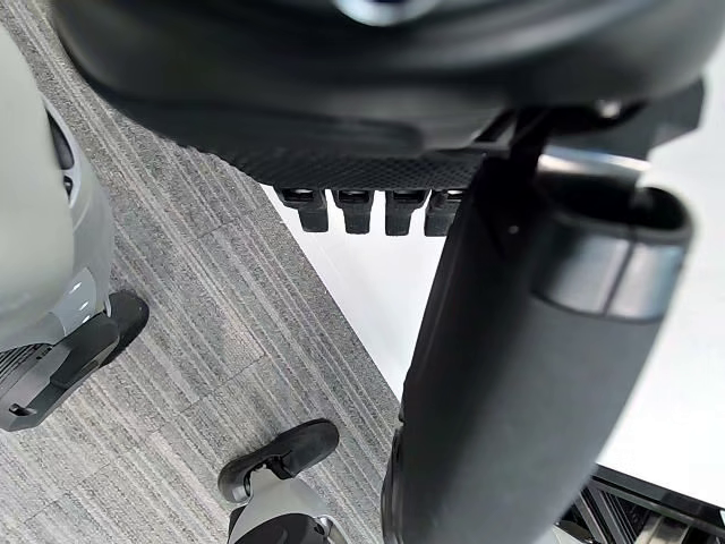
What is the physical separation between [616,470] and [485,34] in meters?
0.35

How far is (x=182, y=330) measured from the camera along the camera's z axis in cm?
51.5

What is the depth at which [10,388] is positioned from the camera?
23.9cm

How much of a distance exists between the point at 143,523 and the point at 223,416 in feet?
0.58

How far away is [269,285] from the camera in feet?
1.86

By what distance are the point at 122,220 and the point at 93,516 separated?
0.42 m

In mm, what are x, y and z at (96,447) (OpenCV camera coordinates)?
(-395, 223, 470)

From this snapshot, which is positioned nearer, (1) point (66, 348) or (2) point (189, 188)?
(1) point (66, 348)

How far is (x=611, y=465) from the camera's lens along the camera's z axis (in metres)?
0.28

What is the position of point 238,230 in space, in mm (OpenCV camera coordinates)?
(-229, -94, 552)

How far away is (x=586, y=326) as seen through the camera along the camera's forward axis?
4.4 centimetres

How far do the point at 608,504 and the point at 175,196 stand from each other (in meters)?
0.65

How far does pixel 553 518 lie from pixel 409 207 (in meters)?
0.09

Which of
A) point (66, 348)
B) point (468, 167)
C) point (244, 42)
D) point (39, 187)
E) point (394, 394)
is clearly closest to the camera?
point (244, 42)

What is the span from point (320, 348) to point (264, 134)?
562 millimetres

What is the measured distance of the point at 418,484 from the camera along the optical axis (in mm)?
62

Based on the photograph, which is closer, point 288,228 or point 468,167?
point 468,167

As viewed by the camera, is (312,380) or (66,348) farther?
(312,380)

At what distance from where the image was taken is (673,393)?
201 millimetres

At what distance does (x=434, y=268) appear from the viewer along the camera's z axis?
1.054ft

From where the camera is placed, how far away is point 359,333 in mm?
606

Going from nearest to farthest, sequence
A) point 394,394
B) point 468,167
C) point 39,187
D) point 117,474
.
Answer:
point 468,167, point 39,187, point 117,474, point 394,394

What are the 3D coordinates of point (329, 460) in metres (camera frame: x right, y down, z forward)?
(-0.087, 0.300, 0.589)
